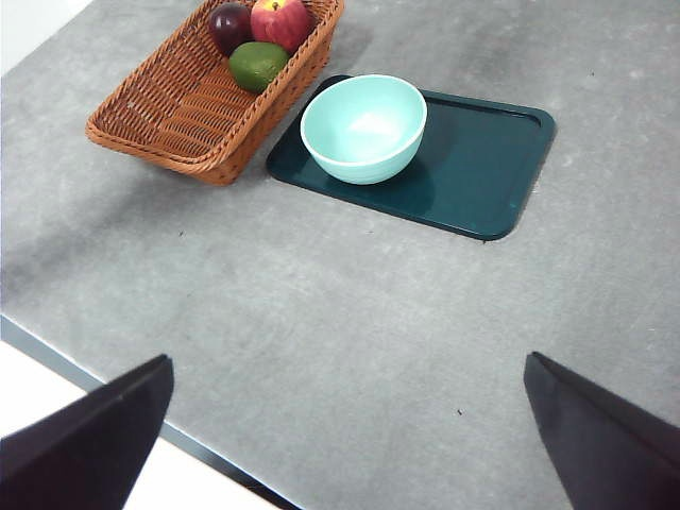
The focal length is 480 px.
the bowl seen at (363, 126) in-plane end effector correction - 0.6 in to the right, then 0.6 in up
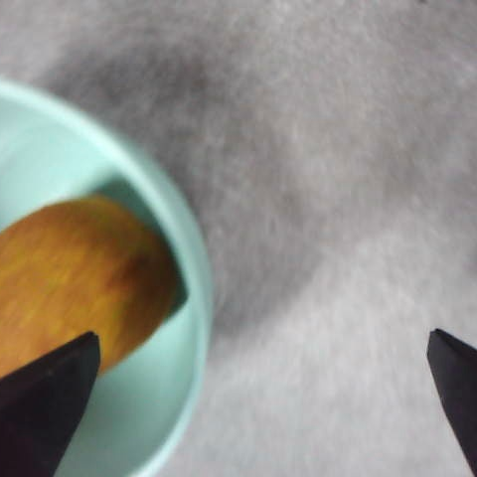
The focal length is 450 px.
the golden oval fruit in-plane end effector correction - 2.2 in to the left, then 0.6 in up
